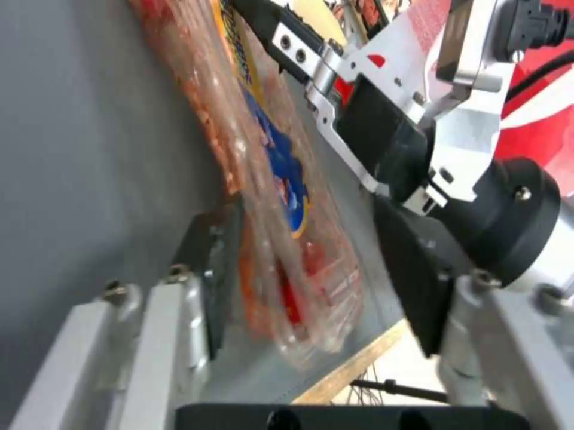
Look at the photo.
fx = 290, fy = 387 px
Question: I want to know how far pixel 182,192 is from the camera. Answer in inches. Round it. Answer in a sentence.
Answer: I'd estimate 6 inches.

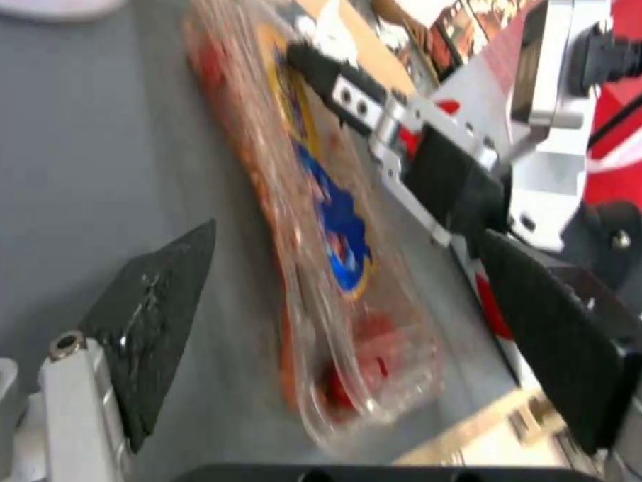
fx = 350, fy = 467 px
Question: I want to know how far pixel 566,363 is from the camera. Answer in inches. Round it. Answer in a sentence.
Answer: I'd estimate 3 inches.

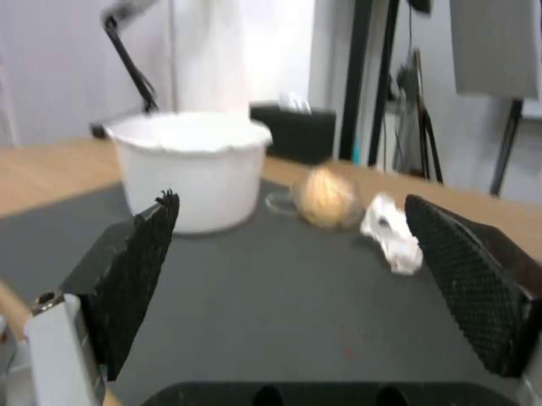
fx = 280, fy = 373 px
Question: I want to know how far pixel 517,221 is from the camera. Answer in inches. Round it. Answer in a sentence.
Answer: I'd estimate 19 inches.

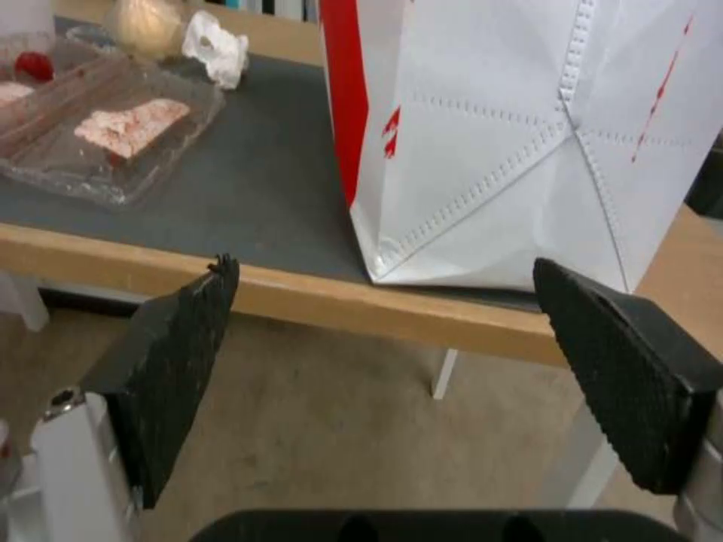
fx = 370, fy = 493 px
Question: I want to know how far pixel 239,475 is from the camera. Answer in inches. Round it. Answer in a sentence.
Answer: I'd estimate 37 inches.

